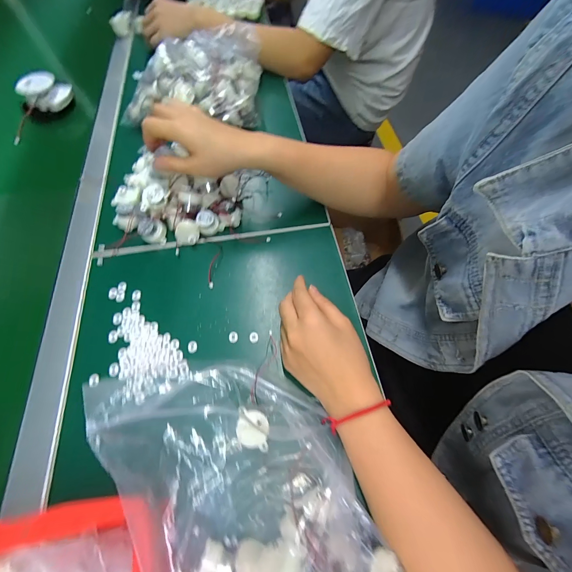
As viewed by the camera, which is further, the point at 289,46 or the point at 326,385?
the point at 289,46

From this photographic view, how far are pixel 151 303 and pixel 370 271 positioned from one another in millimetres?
396

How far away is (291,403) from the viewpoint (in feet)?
0.960

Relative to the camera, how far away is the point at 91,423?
0.734 feet

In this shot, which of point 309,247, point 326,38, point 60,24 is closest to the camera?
point 309,247

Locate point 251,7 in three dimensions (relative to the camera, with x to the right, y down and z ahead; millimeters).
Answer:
(-92, -724, 763)

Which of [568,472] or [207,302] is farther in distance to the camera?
[207,302]

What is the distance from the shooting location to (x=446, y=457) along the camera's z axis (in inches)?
13.57

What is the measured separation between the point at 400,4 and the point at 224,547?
97.4 centimetres

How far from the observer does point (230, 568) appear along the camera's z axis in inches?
9.12

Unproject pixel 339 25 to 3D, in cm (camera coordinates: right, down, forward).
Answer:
(10.5, -51.4, 57.8)

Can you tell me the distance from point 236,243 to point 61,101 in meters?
0.475

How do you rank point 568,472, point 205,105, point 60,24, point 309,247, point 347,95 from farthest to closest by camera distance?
point 60,24 → point 347,95 → point 205,105 → point 309,247 → point 568,472

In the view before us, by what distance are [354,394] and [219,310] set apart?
0.193 metres

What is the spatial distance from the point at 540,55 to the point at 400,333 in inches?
12.31

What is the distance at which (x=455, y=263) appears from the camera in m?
0.286

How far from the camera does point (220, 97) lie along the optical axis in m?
0.486

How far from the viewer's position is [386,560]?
22.3 cm

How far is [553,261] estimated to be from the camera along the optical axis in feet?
0.622

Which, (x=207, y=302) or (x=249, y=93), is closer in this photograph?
(x=207, y=302)

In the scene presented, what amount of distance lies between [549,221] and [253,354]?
0.939ft

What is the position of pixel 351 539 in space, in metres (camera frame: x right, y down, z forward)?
(0.054, 0.211, 0.239)

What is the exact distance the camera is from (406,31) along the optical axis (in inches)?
27.70
